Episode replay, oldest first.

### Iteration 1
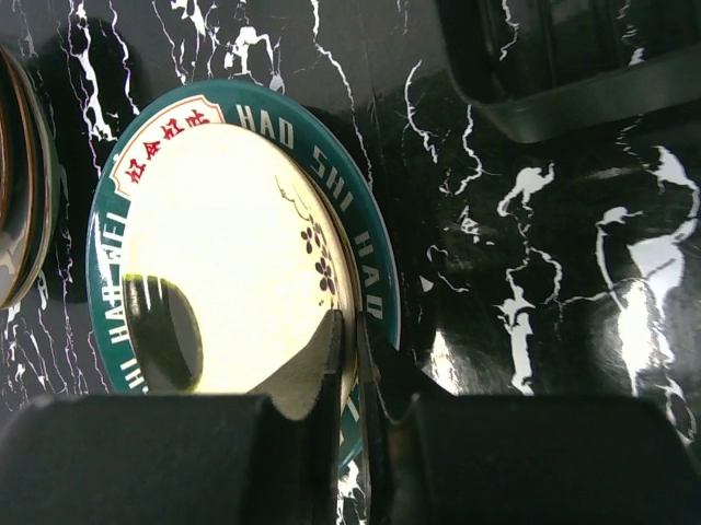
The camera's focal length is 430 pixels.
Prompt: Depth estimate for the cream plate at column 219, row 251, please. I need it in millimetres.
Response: It's 205 millimetres away.


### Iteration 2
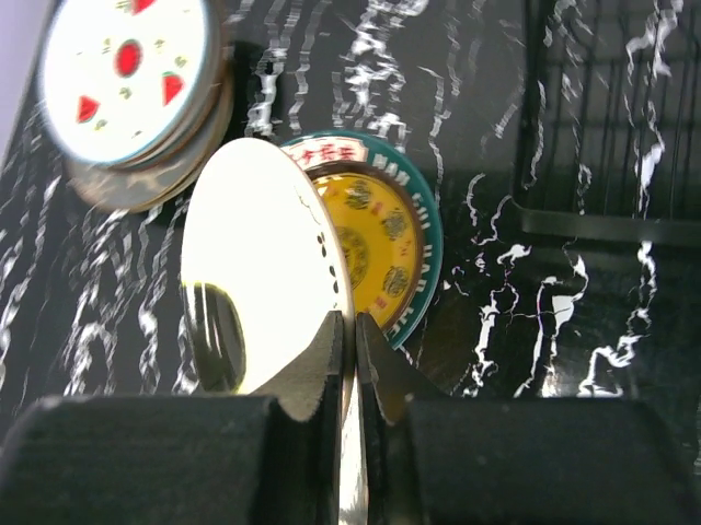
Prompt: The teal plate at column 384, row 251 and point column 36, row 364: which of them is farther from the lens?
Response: Point column 36, row 364 sits farther back.


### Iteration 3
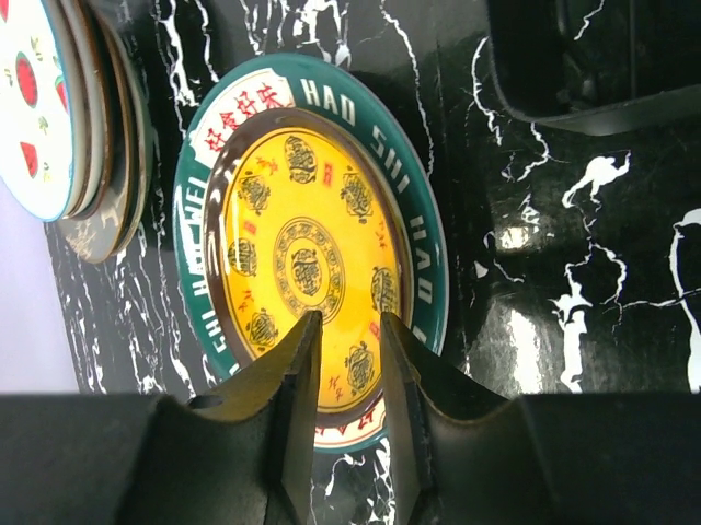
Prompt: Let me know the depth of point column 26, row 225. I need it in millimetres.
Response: Roughly 611 millimetres.

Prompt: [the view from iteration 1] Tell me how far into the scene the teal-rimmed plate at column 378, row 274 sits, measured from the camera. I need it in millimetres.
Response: The teal-rimmed plate at column 378, row 274 sits about 162 millimetres away.

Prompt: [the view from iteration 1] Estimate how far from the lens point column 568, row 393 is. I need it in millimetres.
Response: Its depth is about 153 millimetres.

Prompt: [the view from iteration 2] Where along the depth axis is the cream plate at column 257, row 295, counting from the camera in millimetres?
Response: It's 203 millimetres away.

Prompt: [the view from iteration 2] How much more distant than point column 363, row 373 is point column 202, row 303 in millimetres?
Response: Looks like 135 millimetres.

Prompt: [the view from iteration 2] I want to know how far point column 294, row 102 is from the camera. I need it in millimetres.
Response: It's about 398 millimetres away.

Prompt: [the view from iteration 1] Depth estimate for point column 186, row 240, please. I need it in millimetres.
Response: Depth: 215 millimetres.

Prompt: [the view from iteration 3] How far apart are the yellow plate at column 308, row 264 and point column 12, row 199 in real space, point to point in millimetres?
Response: It comes to 610 millimetres.

